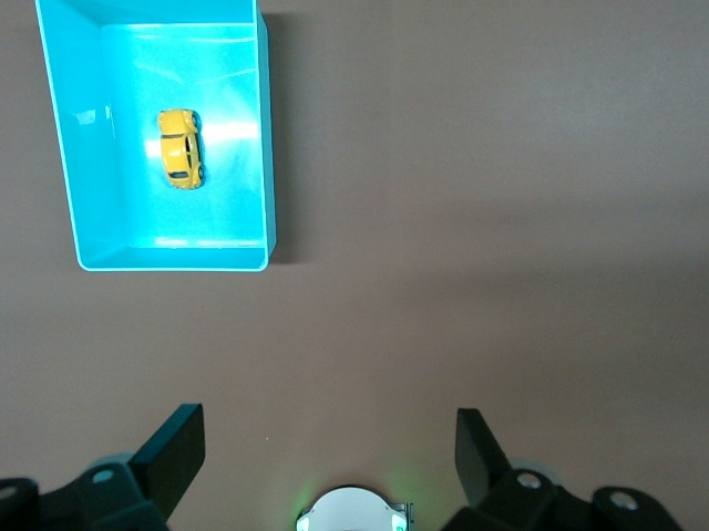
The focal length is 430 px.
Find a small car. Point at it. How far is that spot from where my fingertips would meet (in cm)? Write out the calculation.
Where the fingertips would meet: at (331, 432), depth: about 16.4 cm
Small car: at (181, 154), depth: about 56.1 cm
Forward = object depth - fingertip depth = 56.1 - 16.4 = 39.7 cm
Right of the fingertips: about -22.2 cm
Down from the fingertips: about -21.5 cm
Total distance = sqrt(forward^2 + right^2 + down^2) = sqrt(39.7^2 + (-22.2)^2 + (-21.5)^2) = 50.3 cm
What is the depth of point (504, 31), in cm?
55.3
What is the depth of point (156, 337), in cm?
66.3
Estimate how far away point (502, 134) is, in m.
0.584
